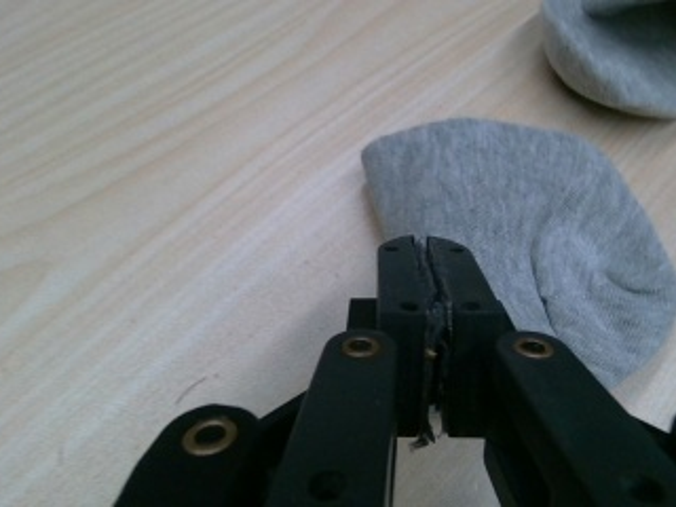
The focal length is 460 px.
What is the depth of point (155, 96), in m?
0.165
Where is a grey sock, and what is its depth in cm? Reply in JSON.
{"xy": [512, 189], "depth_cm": 11.3}
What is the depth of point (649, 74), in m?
0.167
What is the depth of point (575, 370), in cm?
6.6
